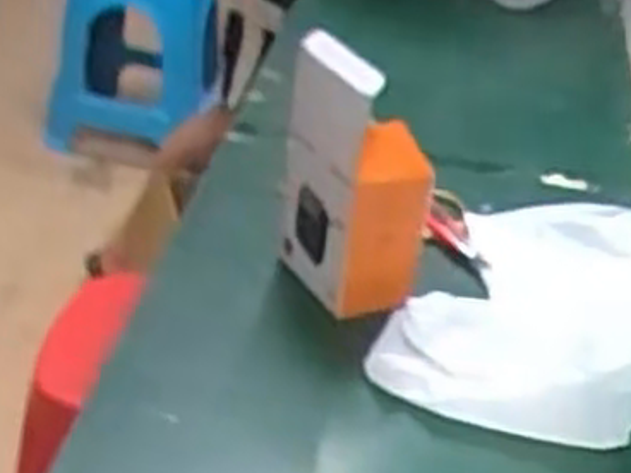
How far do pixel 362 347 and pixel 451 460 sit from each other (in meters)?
0.108

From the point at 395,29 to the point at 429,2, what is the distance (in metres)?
0.056

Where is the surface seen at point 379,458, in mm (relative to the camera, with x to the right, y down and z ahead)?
(39, 135, 745)

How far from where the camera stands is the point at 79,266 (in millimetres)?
2082

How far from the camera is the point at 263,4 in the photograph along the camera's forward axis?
5.480ft

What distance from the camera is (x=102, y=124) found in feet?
7.749

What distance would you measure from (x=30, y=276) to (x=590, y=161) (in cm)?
117.2

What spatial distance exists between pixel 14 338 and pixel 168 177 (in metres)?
0.457

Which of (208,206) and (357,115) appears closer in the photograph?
(357,115)

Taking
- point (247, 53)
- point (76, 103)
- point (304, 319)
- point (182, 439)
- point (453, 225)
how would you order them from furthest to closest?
1. point (76, 103)
2. point (247, 53)
3. point (453, 225)
4. point (304, 319)
5. point (182, 439)

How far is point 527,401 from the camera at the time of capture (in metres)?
0.767

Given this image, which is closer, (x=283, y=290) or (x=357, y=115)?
(x=357, y=115)

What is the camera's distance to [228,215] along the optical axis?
1.021 meters

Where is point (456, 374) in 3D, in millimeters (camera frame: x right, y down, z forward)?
(92, 89, 799)

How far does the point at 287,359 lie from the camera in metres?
0.815

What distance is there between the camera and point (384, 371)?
801 mm

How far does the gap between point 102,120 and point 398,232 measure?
5.220 ft

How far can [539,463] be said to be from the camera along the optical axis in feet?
2.459

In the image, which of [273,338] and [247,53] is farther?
[247,53]

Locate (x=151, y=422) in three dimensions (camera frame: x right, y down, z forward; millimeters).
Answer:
(-102, 115, 768)

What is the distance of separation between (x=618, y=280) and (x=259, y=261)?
265 mm

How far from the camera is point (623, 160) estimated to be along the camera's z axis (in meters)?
1.196

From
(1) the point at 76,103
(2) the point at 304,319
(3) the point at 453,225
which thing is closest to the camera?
(2) the point at 304,319
